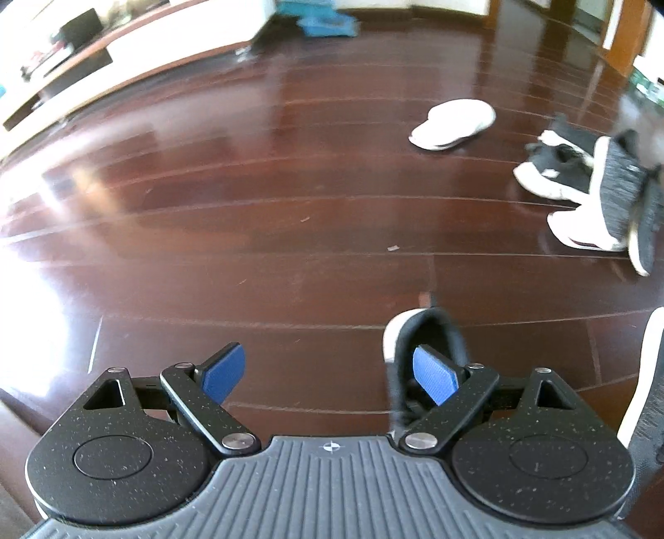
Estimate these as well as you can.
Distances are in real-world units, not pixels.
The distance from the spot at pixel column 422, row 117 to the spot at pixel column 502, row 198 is 11.3 in.
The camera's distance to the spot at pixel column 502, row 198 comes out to 20.7 in.
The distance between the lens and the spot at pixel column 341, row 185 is 22.3 in.
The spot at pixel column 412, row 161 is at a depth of 23.0 in.
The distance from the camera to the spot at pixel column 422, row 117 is 25.9 in.
